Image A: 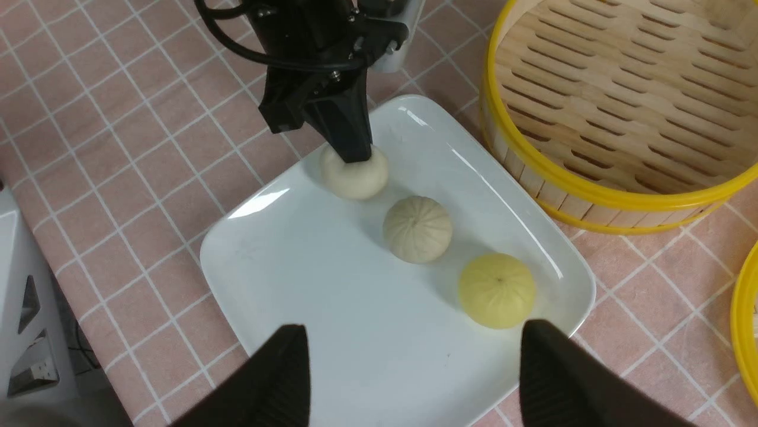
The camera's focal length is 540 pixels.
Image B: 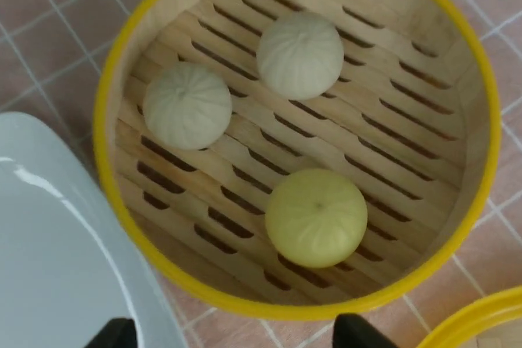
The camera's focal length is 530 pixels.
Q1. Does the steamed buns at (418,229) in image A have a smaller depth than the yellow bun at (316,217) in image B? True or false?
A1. false

